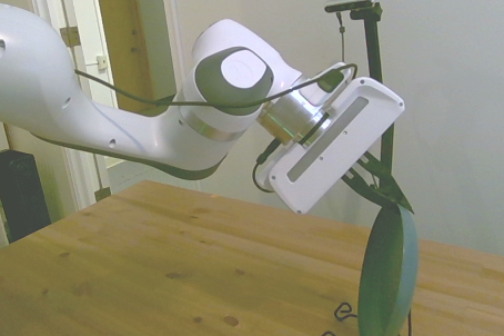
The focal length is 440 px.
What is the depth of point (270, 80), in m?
0.50
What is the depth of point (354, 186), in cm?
55.8
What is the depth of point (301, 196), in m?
0.56
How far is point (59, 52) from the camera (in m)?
0.41
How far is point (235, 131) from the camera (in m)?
0.49
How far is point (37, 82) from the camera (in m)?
0.39
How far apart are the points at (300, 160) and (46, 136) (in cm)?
31.0
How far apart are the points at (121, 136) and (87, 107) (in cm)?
5.2
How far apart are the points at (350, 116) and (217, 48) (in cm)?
18.8
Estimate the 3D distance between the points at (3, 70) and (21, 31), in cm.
3.9
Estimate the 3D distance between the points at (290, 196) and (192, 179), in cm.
12.9
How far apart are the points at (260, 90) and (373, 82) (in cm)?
15.3
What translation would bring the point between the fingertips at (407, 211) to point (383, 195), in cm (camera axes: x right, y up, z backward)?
-3.4, 2.2, 0.6
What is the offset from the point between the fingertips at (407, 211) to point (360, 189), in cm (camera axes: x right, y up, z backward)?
-6.2, 2.9, 0.1
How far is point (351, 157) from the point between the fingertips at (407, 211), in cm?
10.3
